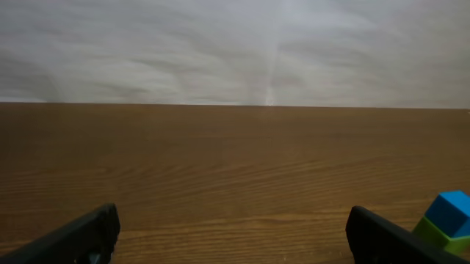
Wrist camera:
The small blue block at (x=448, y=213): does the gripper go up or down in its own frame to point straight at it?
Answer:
down
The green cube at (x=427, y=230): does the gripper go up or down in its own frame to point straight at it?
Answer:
down
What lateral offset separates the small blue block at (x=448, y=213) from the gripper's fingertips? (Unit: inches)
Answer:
right: 7.7 inches
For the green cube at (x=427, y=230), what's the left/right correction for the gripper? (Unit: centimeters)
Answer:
right: 18.4 centimeters
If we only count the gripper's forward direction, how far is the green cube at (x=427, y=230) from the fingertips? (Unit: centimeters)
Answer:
10.3 centimeters
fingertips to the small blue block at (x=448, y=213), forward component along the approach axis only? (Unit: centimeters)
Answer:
10.4 centimeters
